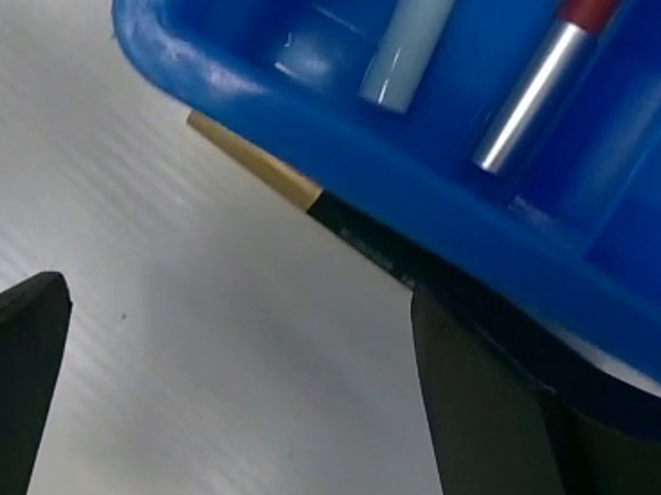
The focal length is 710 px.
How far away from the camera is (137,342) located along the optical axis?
19.9 cm

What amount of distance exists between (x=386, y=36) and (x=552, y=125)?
0.05m

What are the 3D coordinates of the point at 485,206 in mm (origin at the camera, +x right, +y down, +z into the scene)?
(23, -6, 108)

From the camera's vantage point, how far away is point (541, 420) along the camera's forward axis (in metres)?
0.08

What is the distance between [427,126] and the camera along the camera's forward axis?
0.19 metres

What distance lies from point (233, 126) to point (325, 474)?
131mm

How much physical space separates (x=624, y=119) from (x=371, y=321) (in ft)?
0.27

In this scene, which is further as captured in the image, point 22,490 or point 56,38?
point 56,38

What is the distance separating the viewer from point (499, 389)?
0.10m

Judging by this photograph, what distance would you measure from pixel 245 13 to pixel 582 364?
0.319 ft

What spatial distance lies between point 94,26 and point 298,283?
89 millimetres

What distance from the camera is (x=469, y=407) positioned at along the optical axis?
0.11 m

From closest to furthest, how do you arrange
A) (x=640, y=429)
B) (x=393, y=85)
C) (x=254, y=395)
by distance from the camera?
(x=640, y=429)
(x=393, y=85)
(x=254, y=395)

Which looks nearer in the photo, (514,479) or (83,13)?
(514,479)

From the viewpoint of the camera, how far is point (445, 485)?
0.13m

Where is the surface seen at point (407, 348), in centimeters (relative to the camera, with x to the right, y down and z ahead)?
(2.1, 2.7, 19.9)

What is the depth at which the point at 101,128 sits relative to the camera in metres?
0.19

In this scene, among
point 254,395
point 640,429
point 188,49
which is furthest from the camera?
point 254,395

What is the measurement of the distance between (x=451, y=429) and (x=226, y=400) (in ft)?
0.31

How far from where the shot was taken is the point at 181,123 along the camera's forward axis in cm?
18.8

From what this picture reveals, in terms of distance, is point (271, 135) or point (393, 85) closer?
point (271, 135)

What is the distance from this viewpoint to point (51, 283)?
13.8cm

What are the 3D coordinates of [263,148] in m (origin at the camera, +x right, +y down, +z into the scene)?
(-0.010, -0.015, 0.106)
